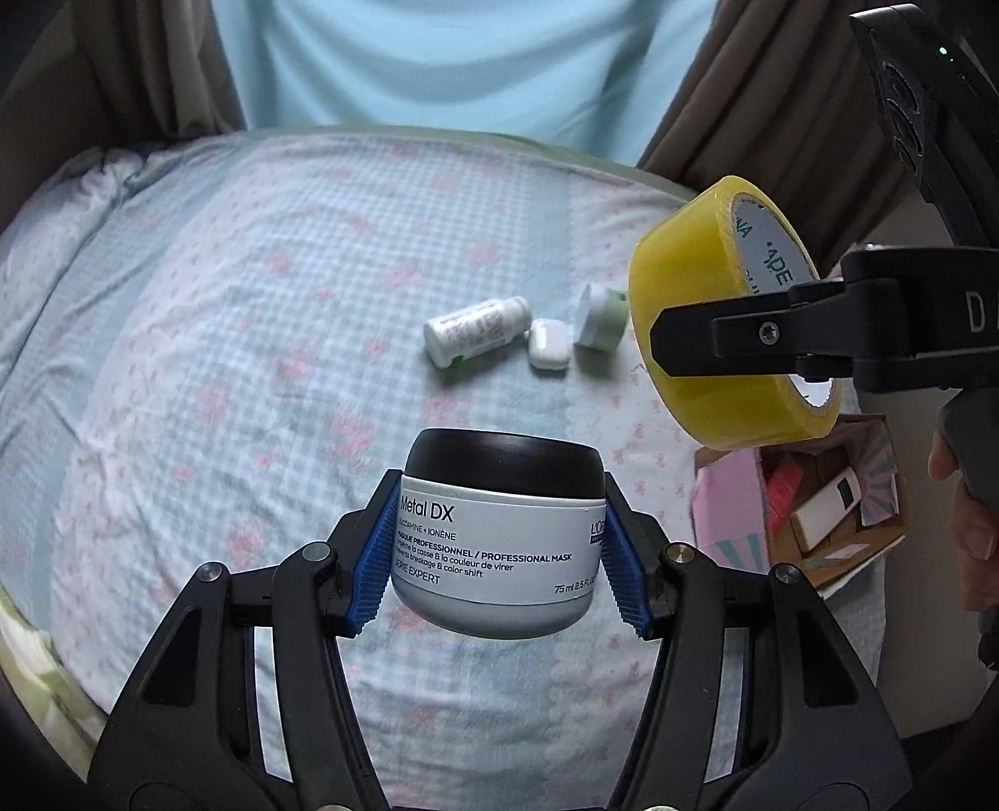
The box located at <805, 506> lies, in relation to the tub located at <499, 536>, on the right side of it in the image.
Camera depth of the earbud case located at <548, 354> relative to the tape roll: farther.
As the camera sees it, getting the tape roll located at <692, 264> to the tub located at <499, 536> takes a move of 5 cm left, 6 cm down and 2 cm back.
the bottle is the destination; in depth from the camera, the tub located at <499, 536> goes farther
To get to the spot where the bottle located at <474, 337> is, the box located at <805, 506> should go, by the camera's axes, 40 cm left, 20 cm up and 2 cm forward.
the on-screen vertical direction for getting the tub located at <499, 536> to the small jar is up
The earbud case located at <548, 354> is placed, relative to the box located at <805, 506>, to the left in this shot.
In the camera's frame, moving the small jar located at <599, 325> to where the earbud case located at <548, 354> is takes 5 cm left, 3 cm down and 2 cm forward.
